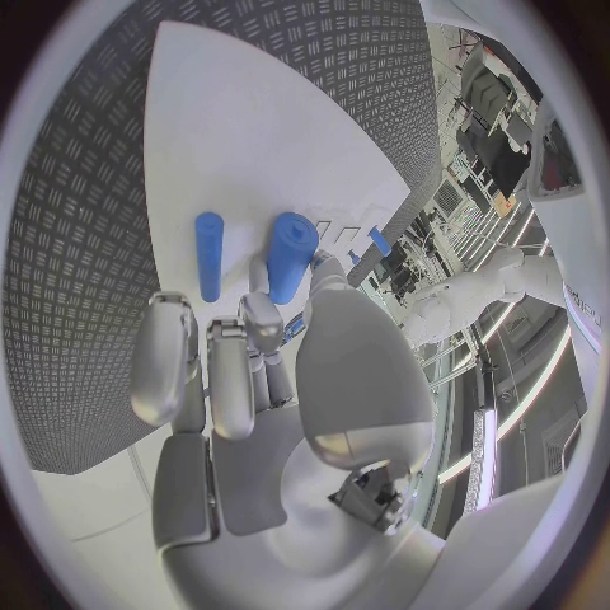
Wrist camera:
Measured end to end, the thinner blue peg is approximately 1.8 in.
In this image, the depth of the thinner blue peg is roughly 3.0 in.
